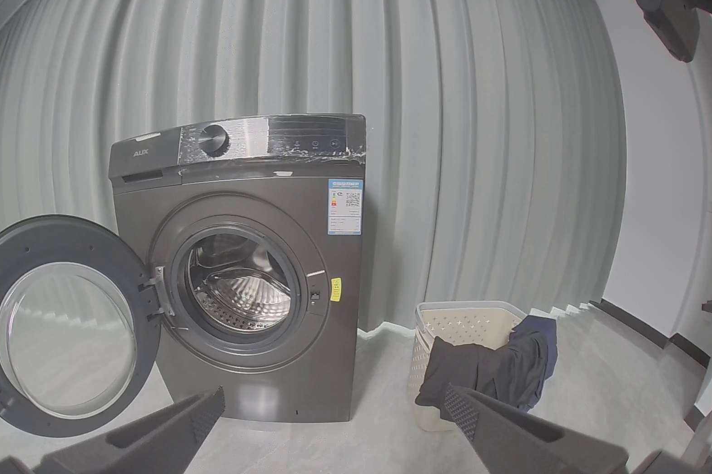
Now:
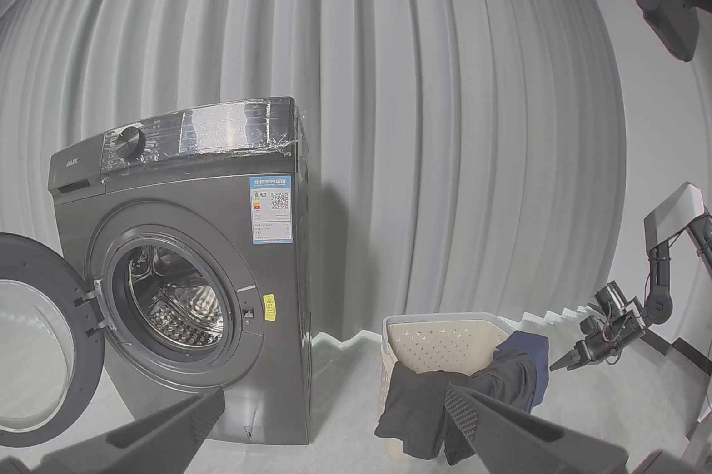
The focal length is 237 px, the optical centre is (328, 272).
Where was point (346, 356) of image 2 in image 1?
[372, 345]
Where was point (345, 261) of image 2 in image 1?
[373, 256]
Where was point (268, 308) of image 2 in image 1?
[334, 290]
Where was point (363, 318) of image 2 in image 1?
[386, 310]
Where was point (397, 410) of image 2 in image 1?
[436, 379]
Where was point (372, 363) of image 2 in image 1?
[396, 351]
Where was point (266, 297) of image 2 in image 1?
[334, 280]
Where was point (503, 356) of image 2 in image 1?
[519, 334]
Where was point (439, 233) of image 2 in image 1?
[456, 232]
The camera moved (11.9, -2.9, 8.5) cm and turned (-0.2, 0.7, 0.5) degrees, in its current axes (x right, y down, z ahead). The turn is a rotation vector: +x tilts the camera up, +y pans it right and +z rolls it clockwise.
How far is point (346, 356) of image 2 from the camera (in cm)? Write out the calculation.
Same point in image 1: (372, 345)
Lens distortion: small
Without the rotation = (372, 345) rotated by (0.2, -0.7, -0.5) degrees = (370, 344)
Disparity in x = 370 - 346 = 24 px
Pixels from centre = 370 - 328 = 42 px
Depth = (focal length * move right - pixels from centre * move ahead) / disparity = (237 * 11.9 - 42 * 8.5) / 24 = (2820.3 - 357) / 24 = 2463.3 / 24 = 102.6 cm
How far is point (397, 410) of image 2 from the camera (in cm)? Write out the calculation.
Same point in image 1: (436, 379)
Lens distortion: too large to triangulate
Depth: about 44.4 cm
